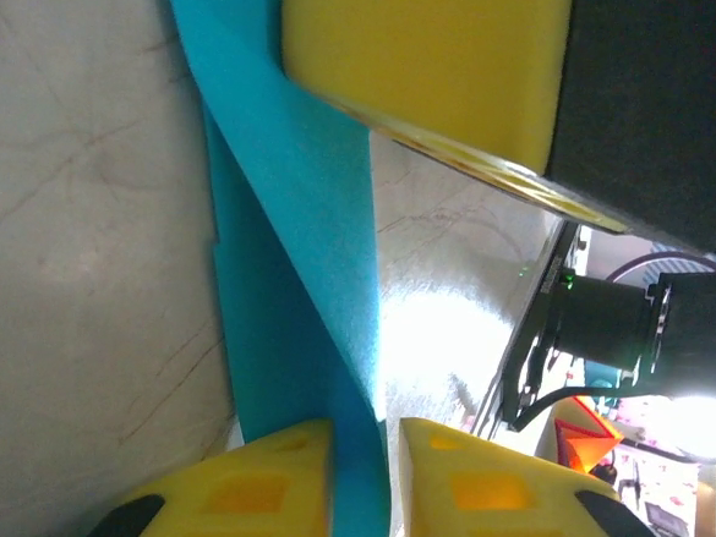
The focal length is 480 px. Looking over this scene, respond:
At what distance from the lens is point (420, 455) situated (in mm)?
75

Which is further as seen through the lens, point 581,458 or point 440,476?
point 581,458

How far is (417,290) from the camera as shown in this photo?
0.475 feet

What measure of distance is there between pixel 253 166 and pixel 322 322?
0.098 ft

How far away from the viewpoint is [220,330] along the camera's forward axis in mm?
76

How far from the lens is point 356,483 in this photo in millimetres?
91

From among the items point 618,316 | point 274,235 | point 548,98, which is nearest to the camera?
point 548,98

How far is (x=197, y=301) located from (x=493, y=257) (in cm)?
17.0

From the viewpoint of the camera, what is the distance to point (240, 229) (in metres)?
0.071

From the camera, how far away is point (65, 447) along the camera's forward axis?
0.187 ft

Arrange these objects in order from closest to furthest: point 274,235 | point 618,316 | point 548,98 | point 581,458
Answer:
point 548,98, point 274,235, point 618,316, point 581,458

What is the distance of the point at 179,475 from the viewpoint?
0.230 ft

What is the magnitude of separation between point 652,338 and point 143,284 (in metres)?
0.335

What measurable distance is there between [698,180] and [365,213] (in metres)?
0.050

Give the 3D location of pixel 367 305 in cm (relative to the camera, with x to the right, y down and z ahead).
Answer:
(0.2, 0.7, 8.7)

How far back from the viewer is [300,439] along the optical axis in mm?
81

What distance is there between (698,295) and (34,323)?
35.5 cm

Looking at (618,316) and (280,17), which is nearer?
(280,17)

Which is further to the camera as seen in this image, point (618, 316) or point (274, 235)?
point (618, 316)

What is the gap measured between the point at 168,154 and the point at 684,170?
67 millimetres

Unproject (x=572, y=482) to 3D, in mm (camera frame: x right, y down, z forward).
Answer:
(30, 30, 66)

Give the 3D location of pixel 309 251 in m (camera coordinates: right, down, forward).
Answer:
(-0.008, -0.003, 0.074)

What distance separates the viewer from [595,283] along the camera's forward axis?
0.347 meters
